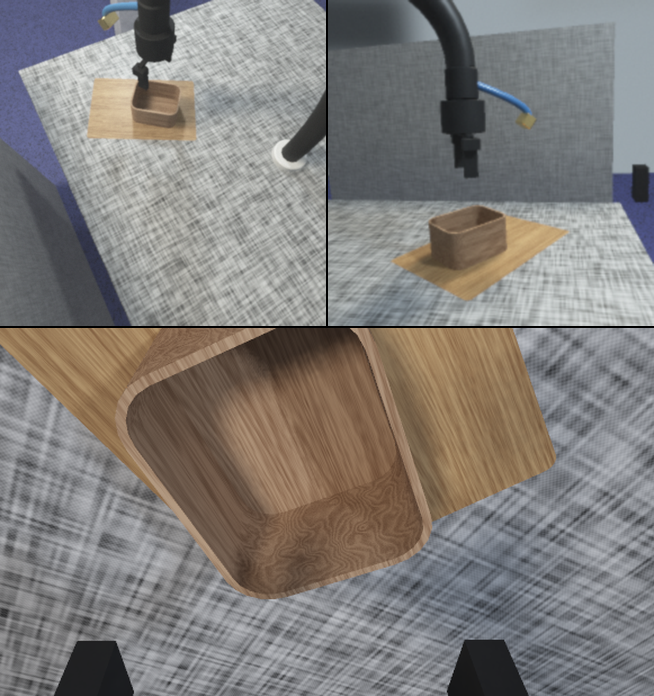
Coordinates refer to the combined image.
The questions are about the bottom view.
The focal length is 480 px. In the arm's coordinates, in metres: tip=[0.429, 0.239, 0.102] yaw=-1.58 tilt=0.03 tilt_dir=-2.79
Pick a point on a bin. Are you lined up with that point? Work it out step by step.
Bin: at (278, 435)
Where the gripper would land: (284, 407)
Gap right in the image ~ -0.004 m
Gap up in the image ~ -0.017 m
Image right, in the arm's axes = (cos(yaw), sin(yaw)) = (cos(-1.58), sin(-1.58)) = (-0.009, -1.000)
Image up, in the arm's axes = (-sin(yaw), cos(yaw)) = (1.000, -0.009)
Move = gap right * image right + gap up * image up = -0.004 * (-0.009, -1.000) + (-0.017) * (1.000, -0.009) = (-0.017, 0.004) m
Target = tip + move = (0.429, 0.239) + (-0.017, 0.004) = (0.412, 0.243) m
Length of the move = sqrt((-0.017)**2 + 0.004**2) = 0.017 m
Lined up (within 0.02 m)? 0.017 < 0.02, so yes
